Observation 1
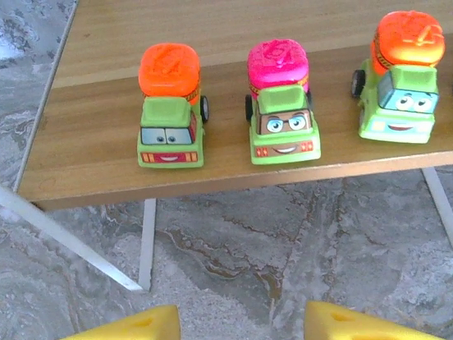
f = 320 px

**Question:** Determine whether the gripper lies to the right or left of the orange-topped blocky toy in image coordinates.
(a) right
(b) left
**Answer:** b

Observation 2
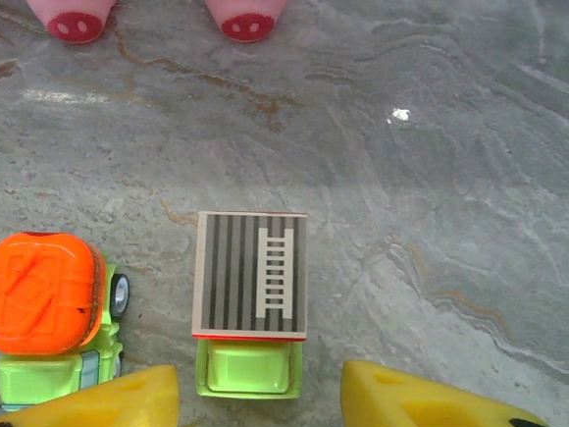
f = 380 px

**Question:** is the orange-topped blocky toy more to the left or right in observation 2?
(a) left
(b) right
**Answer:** a

